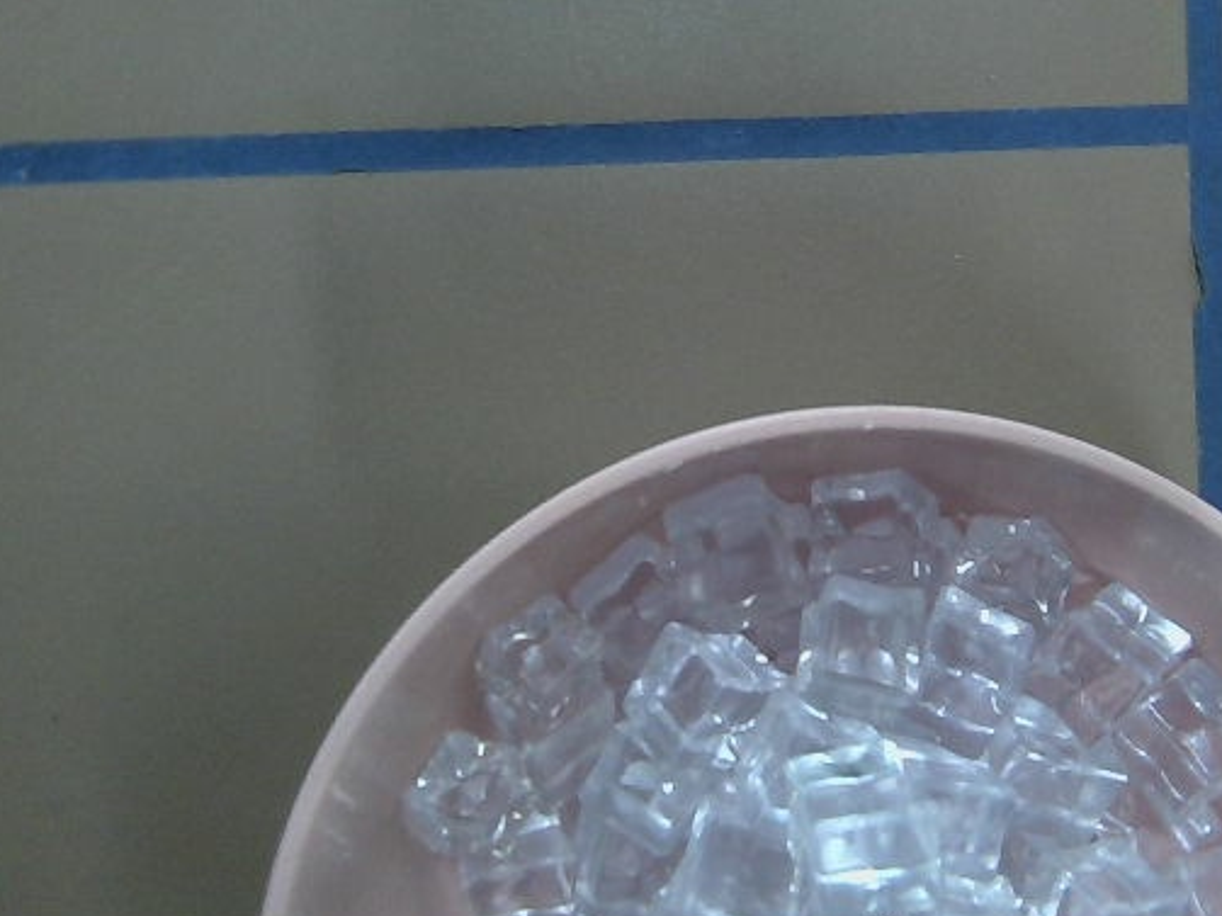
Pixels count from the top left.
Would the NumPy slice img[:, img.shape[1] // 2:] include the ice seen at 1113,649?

yes

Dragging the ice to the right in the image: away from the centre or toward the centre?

away from the centre

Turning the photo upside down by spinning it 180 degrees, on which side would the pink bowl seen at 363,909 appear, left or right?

right

